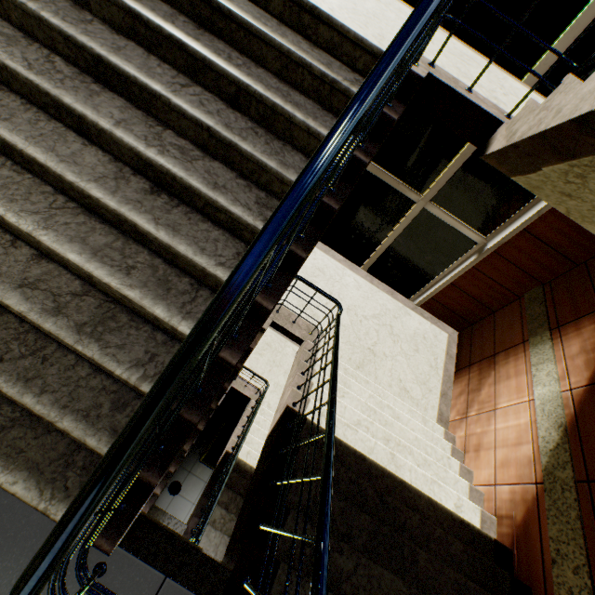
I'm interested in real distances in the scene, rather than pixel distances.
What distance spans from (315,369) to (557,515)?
2.70m

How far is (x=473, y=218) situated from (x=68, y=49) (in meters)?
5.08

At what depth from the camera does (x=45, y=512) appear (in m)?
1.38

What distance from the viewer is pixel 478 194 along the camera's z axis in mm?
4445

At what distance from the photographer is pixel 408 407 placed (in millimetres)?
4496

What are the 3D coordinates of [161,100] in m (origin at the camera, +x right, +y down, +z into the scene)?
(-0.77, -1.11, 1.68)

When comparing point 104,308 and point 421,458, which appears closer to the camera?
point 104,308

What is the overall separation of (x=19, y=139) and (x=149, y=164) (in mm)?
650

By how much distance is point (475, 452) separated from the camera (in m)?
4.05

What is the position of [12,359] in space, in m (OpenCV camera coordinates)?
(-1.43, 0.31, 1.50)

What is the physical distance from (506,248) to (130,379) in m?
5.27

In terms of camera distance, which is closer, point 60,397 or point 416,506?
point 60,397

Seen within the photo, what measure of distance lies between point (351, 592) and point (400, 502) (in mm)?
1125

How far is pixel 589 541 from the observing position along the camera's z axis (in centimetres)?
252

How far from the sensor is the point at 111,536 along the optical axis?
142cm

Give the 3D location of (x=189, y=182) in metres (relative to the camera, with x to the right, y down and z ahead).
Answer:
(-0.59, -0.62, 1.61)

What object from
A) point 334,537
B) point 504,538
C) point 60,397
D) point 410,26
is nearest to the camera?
point 410,26

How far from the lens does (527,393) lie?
3.87 meters

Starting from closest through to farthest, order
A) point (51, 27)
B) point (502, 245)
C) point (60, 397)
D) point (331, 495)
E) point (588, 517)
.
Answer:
point (331, 495) < point (60, 397) < point (51, 27) < point (588, 517) < point (502, 245)

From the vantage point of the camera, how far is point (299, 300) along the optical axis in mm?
5055

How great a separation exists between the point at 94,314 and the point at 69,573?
1.24m

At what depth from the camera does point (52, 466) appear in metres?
1.47

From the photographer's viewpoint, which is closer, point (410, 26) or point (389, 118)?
point (410, 26)
